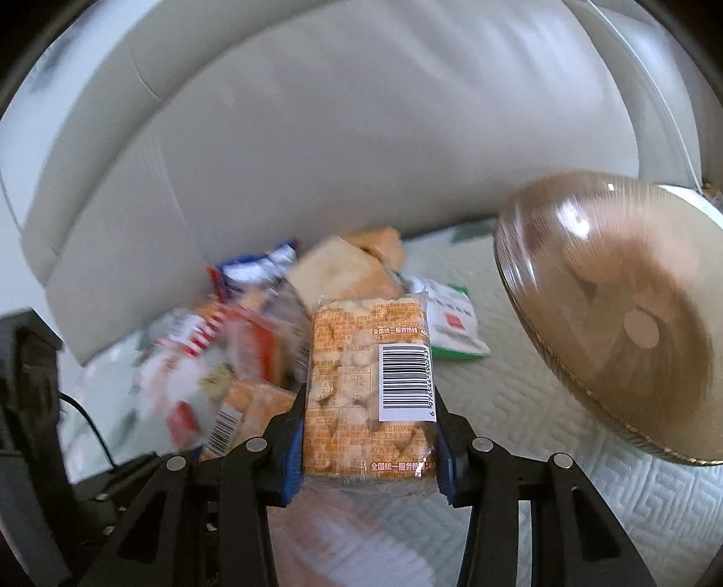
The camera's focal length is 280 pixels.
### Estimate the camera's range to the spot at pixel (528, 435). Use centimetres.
Its depth is about 14.8 cm.

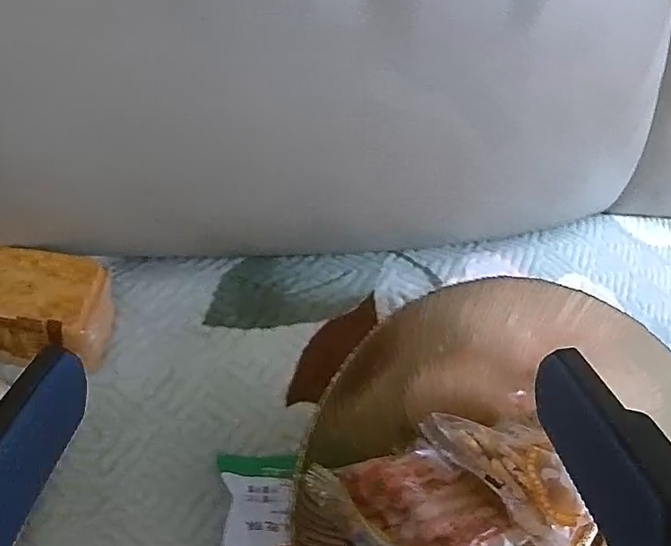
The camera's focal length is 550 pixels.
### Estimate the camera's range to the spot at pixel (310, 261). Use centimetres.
Its depth is about 35.3 cm.

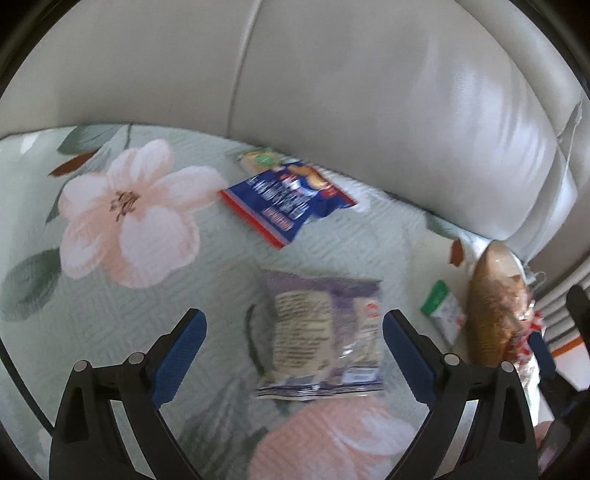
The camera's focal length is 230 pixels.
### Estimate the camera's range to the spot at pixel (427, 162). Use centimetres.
Its depth is about 26.5 cm.

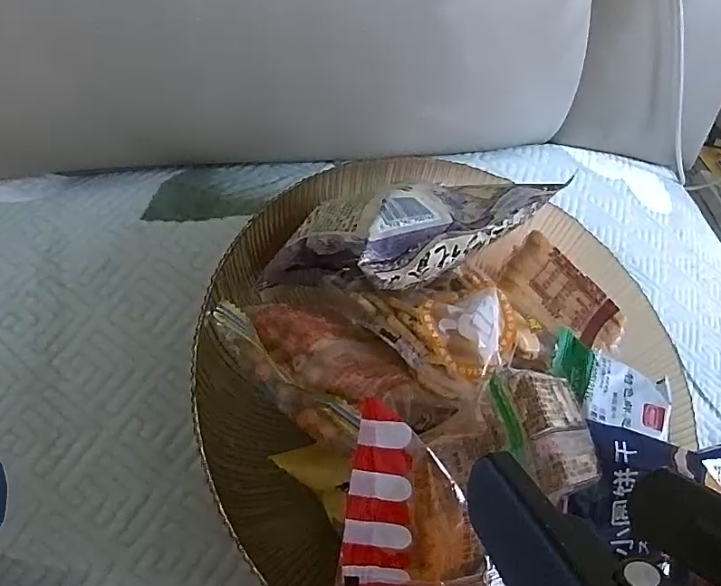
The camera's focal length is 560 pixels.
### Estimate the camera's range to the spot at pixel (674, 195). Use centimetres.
Its depth is about 66.1 cm.

